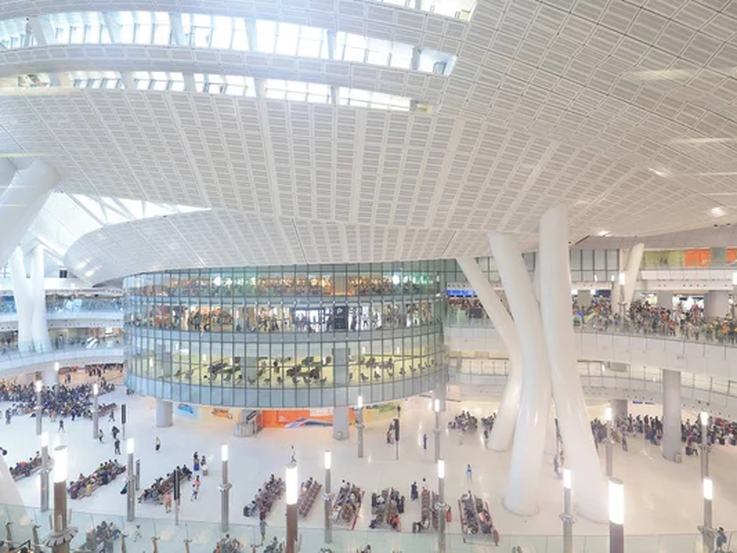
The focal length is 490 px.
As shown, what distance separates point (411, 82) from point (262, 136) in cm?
430

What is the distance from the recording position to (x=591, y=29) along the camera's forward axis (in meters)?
7.85

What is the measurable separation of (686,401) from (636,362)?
4951mm

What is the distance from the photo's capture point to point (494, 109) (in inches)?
438

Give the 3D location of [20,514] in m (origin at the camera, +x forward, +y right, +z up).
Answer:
(11.87, -8.46, -5.79)

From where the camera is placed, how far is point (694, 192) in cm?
1582

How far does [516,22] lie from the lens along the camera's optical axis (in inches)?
315

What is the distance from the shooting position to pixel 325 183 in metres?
14.8

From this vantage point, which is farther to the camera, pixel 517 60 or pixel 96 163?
pixel 96 163

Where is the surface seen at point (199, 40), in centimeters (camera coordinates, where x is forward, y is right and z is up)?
(959, -331, 462)

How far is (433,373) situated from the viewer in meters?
31.5

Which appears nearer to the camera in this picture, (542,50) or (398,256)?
(542,50)

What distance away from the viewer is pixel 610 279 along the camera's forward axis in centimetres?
3621

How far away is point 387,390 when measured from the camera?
95.9ft

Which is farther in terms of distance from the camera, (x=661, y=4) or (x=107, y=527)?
(x=107, y=527)

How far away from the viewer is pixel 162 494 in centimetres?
1991

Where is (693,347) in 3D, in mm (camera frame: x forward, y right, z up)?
(20005, 13261, -2907)

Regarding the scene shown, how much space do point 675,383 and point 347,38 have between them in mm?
23479

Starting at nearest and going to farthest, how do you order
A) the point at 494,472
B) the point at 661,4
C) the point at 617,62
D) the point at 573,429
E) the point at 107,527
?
the point at 661,4
the point at 617,62
the point at 107,527
the point at 573,429
the point at 494,472

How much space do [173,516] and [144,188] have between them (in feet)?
40.4

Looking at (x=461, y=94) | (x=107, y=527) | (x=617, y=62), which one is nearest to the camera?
(x=617, y=62)

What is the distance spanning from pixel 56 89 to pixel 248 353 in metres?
19.0

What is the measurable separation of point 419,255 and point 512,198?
318 inches
